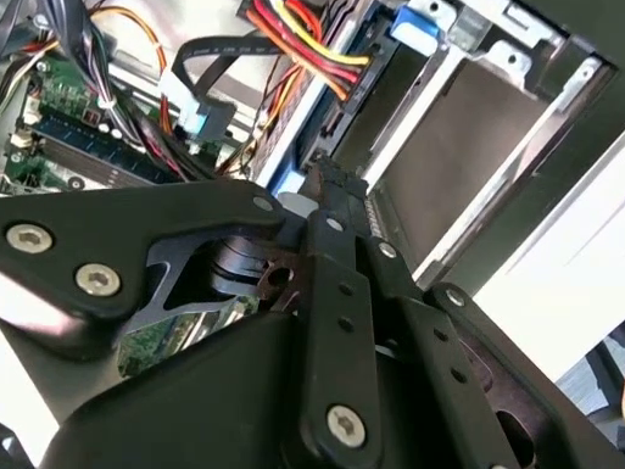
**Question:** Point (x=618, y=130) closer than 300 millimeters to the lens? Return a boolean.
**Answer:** true

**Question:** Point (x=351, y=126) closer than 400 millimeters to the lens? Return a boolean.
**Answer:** true

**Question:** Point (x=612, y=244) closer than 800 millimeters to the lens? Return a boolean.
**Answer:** true

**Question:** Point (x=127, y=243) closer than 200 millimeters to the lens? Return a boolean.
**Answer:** true

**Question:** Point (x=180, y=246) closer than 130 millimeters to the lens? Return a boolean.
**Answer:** true

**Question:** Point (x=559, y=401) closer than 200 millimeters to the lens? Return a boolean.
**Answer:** true

